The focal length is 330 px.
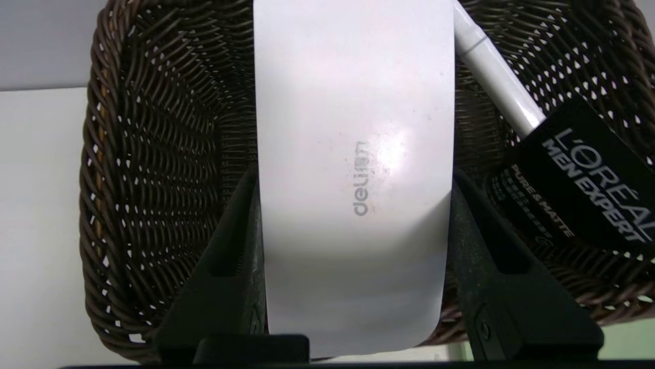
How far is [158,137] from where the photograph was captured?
0.193 meters

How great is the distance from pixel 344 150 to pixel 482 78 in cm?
12.8

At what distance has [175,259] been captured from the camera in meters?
0.191

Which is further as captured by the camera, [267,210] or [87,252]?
[87,252]

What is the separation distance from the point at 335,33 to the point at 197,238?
0.557 ft

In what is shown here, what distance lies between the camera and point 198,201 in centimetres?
22.8

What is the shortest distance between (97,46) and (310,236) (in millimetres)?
157

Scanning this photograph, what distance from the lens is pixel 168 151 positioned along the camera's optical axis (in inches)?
7.91

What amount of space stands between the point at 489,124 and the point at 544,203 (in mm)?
120

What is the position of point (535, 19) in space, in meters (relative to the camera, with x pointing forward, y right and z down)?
(0.207, 0.134, -0.103)

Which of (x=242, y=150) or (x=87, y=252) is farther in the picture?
(x=242, y=150)

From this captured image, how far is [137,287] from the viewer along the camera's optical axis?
15.7cm

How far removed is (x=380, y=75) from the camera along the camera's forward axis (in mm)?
102

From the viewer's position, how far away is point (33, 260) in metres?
0.246

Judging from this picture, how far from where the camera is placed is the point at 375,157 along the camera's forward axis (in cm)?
10.4

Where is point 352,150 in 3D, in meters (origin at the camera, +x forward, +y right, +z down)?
(0.104, 0.009, -0.010)

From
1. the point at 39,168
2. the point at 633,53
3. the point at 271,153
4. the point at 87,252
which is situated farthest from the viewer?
the point at 39,168

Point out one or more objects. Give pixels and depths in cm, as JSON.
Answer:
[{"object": "basket", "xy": [148, 180], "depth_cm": 18.2}, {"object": "white marker pen", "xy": [496, 77], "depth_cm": 18.3}, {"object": "case", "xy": [353, 153], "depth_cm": 10.4}]
